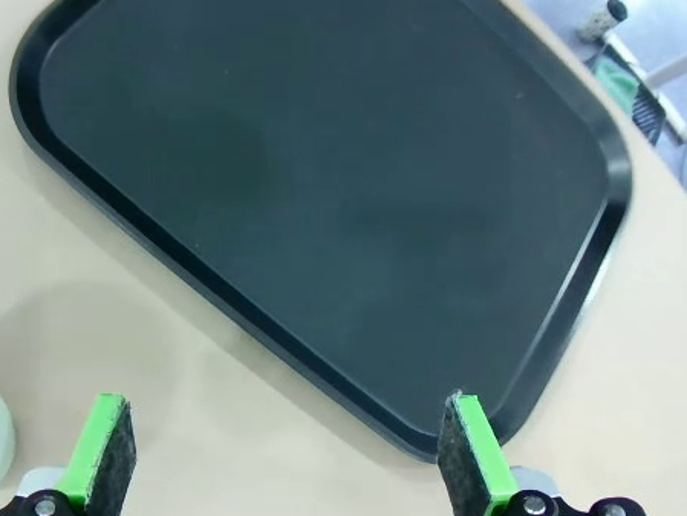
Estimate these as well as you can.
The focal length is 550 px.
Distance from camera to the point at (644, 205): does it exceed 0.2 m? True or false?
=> true
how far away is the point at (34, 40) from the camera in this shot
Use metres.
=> 0.24
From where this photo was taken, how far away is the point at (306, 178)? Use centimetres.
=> 29
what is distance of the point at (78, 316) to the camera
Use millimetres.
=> 245
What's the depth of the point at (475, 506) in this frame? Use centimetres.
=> 10
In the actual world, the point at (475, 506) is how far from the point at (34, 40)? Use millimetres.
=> 284
